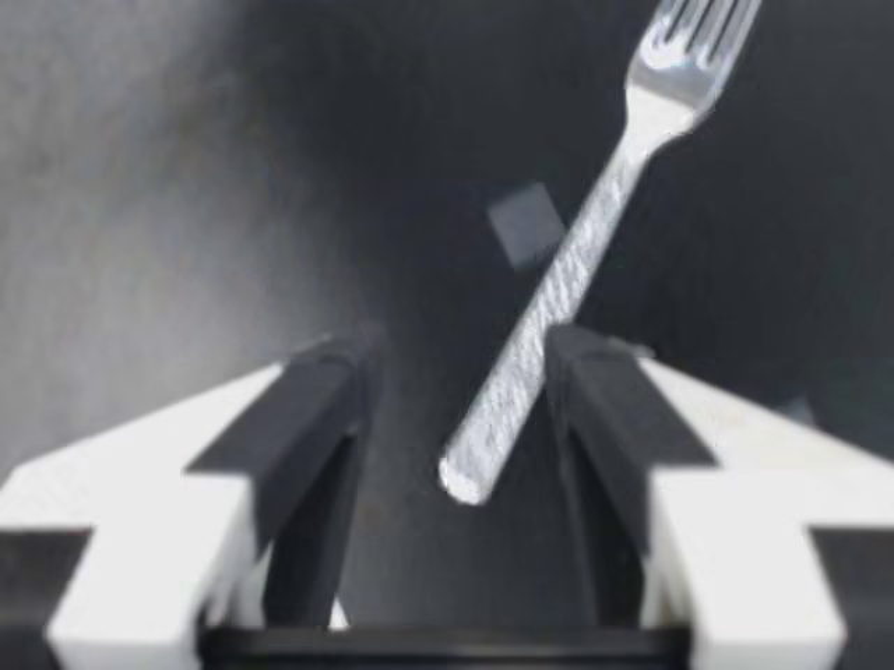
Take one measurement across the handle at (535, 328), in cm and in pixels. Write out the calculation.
Real size ≈ 12.3 cm
Edge pixels: (455, 498), (630, 132)
Apparent size = √((630 - 455)² + (498 - 132)²) = 406 px
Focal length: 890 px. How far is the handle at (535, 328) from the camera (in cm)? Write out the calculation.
Distance = focal length × real size / apparent size = 890 × 12.3 / 406 = 27.0 cm
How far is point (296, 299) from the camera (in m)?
0.287
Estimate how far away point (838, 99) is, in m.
0.255
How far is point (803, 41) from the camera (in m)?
0.257
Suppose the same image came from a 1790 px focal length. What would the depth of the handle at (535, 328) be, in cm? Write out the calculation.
Distance = focal length × real size / apparent size = 1790 × 12.3 / 406 = 54.2 cm
